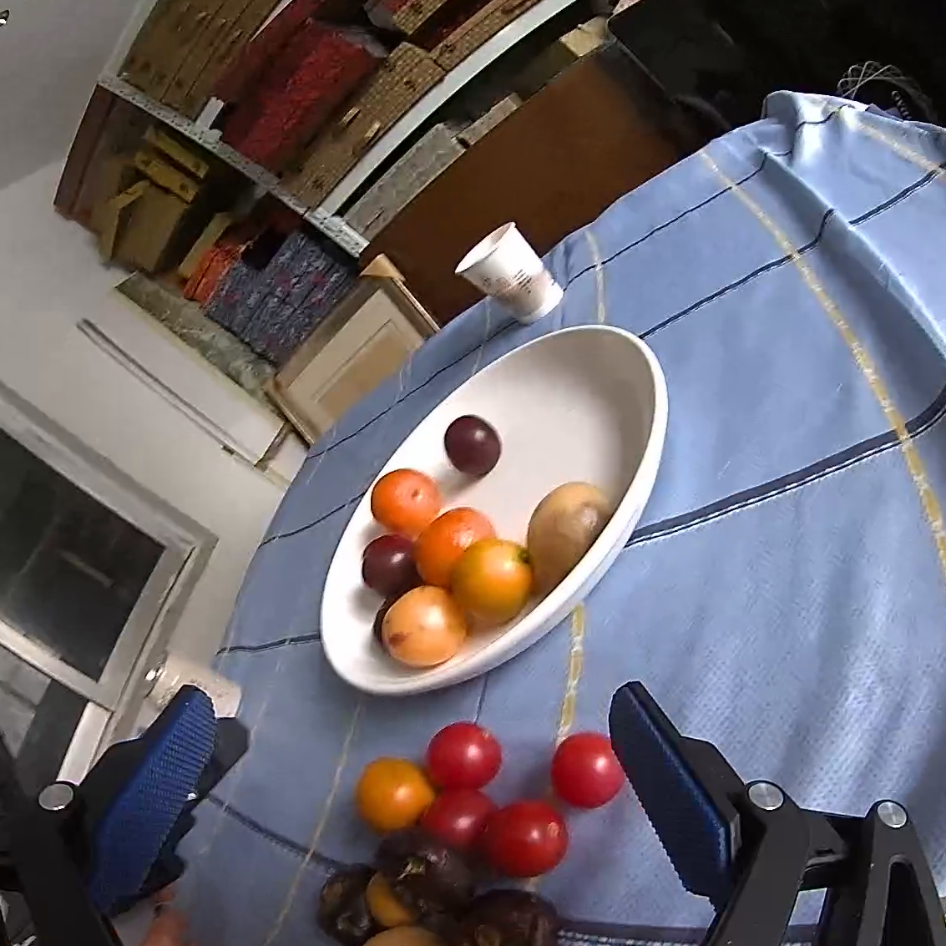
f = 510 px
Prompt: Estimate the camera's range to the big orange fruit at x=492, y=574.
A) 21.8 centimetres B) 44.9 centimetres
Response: A

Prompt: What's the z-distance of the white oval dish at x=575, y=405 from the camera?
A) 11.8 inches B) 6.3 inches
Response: A

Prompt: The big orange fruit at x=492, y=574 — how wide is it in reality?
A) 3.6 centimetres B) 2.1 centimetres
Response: A

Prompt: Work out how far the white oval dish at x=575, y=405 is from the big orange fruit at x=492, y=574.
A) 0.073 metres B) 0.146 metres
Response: B

